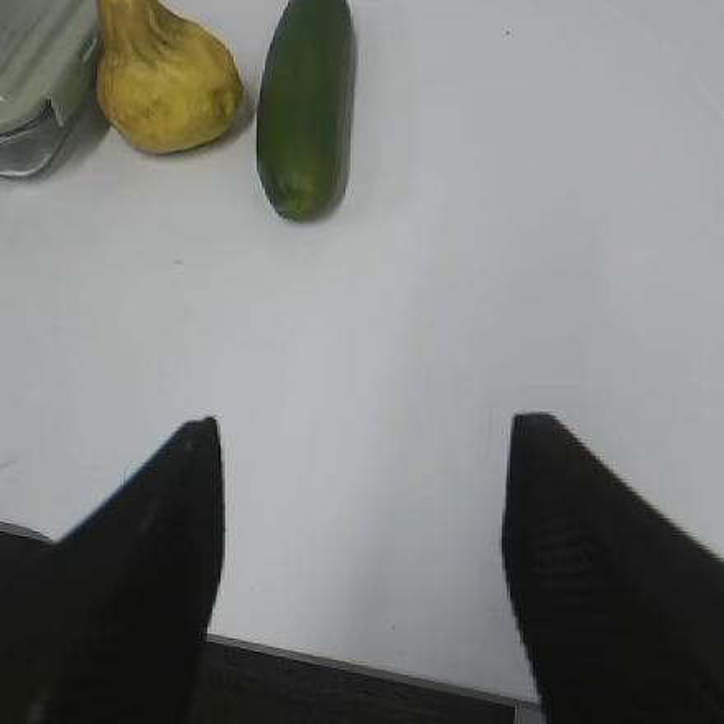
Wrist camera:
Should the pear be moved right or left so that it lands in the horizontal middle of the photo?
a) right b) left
a
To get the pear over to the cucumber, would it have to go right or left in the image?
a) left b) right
b
